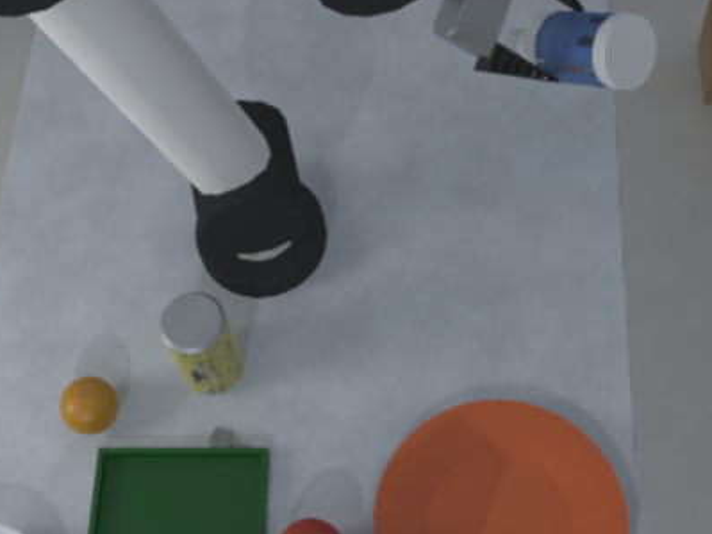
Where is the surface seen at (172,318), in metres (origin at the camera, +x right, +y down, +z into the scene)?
(-0.180, 0.050, 1.244)

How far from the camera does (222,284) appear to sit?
4.525 feet

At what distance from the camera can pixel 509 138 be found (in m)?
1.447

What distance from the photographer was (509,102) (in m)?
1.468

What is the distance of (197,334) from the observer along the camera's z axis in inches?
48.59

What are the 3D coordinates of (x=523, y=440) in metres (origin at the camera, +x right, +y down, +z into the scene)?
(0.169, 0.174, 1.280)

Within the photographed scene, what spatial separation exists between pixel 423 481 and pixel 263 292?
0.267 metres

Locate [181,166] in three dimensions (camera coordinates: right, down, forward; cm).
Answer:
(-16.4, -9.4, 118.4)

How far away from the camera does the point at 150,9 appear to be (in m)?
1.014

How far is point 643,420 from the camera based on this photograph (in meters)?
1.926

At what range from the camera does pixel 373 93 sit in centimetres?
148.8

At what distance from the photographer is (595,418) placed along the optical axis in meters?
1.294

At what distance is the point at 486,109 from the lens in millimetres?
1466
